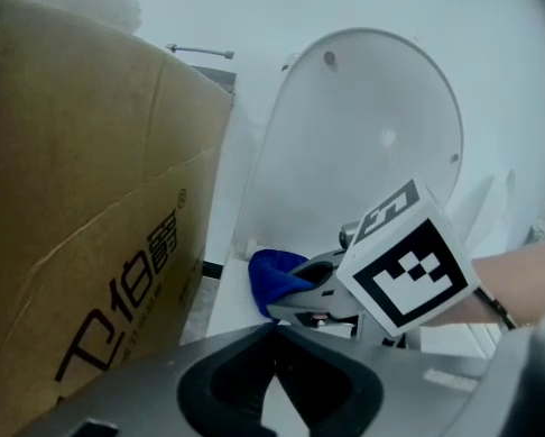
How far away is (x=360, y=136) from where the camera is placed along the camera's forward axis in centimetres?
21.8

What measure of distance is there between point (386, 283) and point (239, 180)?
0.464m

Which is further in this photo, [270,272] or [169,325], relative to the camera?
[169,325]

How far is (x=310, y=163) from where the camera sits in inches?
9.15

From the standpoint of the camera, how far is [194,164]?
290 millimetres

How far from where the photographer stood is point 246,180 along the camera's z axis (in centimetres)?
49.0

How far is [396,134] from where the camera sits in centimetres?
21.5

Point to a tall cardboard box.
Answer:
(52, 237)

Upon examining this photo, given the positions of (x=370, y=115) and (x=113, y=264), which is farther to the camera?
(x=370, y=115)

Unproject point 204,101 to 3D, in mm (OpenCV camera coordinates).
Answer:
(-105, -189, 237)

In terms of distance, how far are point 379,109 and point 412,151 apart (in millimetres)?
88

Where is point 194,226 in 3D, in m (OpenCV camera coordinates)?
(-0.186, 0.016, 0.382)

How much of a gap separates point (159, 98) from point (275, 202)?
0.194 meters

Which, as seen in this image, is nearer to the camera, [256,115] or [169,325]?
[169,325]

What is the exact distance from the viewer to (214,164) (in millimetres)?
421

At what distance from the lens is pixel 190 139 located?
23.9 cm

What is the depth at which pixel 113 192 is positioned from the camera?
0.366 ft
